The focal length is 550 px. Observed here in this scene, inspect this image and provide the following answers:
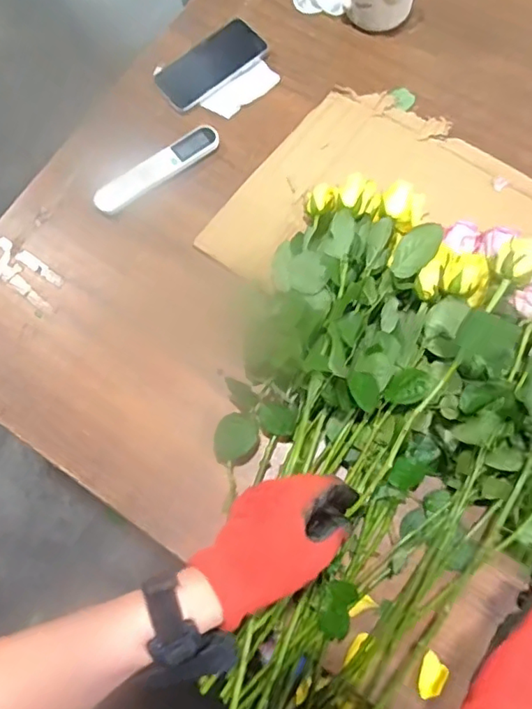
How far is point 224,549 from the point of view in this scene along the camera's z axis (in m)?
0.412

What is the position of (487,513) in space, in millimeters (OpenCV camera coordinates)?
(218, 157, 545)

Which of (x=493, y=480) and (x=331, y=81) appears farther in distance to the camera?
(x=331, y=81)

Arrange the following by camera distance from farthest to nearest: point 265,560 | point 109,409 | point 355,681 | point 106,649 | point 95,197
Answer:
point 95,197, point 109,409, point 355,681, point 265,560, point 106,649

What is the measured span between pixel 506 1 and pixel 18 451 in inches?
51.20

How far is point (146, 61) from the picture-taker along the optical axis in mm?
791

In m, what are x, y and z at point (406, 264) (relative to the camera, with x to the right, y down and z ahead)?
(0.148, -0.094, 0.582)

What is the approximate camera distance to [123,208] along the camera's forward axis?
708 millimetres

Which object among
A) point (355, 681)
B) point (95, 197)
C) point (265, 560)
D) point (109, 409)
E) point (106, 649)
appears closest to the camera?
point (106, 649)

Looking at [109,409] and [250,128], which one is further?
[250,128]

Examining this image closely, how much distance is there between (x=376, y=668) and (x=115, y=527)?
899mm

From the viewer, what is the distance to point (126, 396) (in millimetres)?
637

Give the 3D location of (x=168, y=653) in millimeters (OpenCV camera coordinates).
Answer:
(-65, 200, 371)

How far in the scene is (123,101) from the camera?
75.7 centimetres

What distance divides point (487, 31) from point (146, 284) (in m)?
0.623

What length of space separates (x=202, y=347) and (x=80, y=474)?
193 mm

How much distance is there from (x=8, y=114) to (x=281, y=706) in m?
1.700

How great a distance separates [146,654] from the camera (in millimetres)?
372

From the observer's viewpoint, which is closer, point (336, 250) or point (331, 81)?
point (336, 250)

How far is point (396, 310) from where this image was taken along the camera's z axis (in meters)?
0.572

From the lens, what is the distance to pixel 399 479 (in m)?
0.556

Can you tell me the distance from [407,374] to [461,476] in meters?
0.115

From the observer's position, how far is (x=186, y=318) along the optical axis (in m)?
0.655
